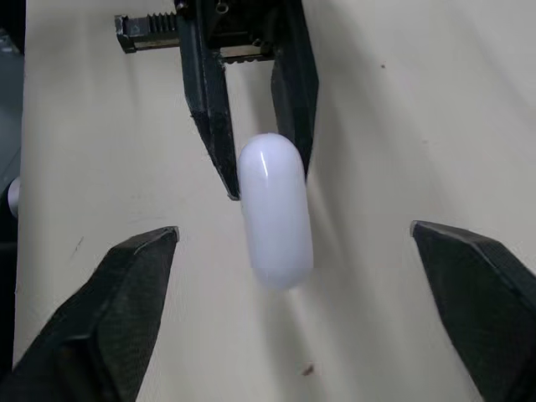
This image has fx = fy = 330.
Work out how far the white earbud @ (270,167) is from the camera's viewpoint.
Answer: Relative to the camera, the white earbud @ (270,167) sits at a depth of 9.2 centimetres.
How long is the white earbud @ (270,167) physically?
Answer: The true length of the white earbud @ (270,167), not its pixel size, is 4.6 centimetres.
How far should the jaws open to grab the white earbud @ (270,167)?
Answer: The real width of the white earbud @ (270,167) is roughly 1.9 centimetres.
